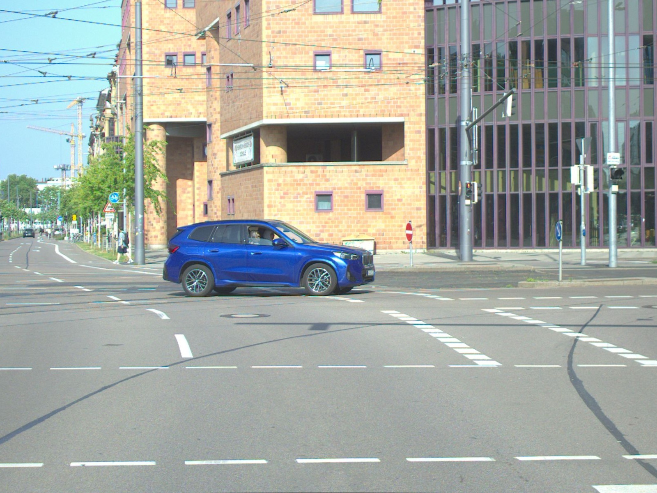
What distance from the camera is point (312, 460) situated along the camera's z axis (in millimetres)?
9040

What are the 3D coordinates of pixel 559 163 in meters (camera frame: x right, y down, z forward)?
(11.68, -4.17, 71.11)

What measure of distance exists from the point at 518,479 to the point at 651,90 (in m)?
56.9

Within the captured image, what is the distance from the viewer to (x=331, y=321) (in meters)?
21.6

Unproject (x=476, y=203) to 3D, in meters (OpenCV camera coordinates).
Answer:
(6.21, -1.80, 58.84)

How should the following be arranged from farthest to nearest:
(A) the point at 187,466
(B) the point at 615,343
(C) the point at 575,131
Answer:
1. (C) the point at 575,131
2. (B) the point at 615,343
3. (A) the point at 187,466

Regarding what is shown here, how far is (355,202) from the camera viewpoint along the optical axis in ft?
220

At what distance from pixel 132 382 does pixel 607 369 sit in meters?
5.13

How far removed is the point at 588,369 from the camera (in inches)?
596

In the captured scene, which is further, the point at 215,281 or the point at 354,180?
the point at 354,180

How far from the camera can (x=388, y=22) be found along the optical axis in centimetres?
6680

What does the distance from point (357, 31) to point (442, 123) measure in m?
5.99

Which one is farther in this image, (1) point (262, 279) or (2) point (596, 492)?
(1) point (262, 279)

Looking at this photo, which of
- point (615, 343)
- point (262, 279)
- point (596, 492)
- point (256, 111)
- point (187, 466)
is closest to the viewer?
point (596, 492)

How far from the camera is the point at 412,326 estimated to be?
20428 millimetres

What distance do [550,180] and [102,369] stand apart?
170ft

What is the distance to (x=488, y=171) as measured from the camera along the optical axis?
2598 inches

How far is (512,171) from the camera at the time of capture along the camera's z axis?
65647 mm

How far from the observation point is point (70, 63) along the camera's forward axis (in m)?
33.6

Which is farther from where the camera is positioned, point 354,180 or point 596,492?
point 354,180

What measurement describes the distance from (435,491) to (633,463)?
1.60 m

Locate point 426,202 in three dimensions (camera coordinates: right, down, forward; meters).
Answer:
(4.62, -2.06, 66.87)

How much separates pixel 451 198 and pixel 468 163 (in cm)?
184
